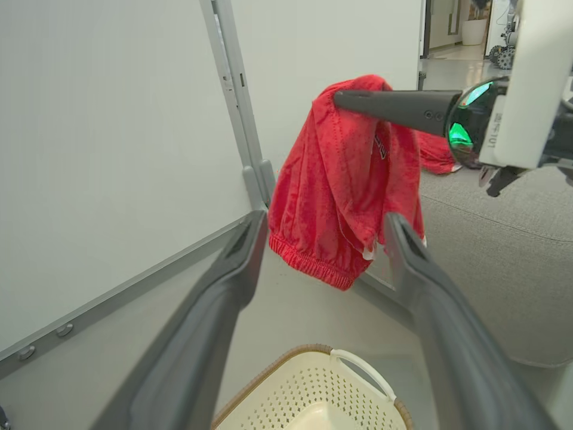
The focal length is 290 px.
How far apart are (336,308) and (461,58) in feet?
14.238

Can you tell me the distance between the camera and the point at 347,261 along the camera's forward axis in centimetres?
25.5

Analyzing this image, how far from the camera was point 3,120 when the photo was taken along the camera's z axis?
1.809ft

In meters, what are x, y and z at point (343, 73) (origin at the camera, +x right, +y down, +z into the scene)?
(0.210, -0.518, 1.037)

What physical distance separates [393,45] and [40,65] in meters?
1.178

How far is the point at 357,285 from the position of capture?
759 millimetres

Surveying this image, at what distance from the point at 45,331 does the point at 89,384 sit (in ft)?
0.579

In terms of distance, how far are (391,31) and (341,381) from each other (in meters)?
1.262

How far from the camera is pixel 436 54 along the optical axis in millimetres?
3971

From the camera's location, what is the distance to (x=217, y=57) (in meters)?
0.761

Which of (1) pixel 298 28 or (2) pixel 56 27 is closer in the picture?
(2) pixel 56 27

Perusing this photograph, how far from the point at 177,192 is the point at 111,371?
0.438m

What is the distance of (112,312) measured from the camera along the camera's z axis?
828mm

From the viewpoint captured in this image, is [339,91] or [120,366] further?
[120,366]

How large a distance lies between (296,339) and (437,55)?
4.715 meters

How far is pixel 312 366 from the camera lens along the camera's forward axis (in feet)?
1.589

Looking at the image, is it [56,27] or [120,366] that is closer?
[56,27]

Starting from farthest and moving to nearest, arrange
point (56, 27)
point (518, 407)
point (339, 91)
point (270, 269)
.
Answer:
point (270, 269), point (56, 27), point (339, 91), point (518, 407)

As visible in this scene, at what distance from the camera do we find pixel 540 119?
10.9 cm

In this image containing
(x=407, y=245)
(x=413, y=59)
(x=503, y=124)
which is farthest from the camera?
(x=413, y=59)

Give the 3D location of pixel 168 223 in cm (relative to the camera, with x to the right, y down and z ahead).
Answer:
(-31.6, 2.1, 82.5)

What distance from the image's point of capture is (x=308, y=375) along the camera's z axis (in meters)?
0.493

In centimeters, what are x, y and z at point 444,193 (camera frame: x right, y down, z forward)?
(25.9, -3.5, 45.3)
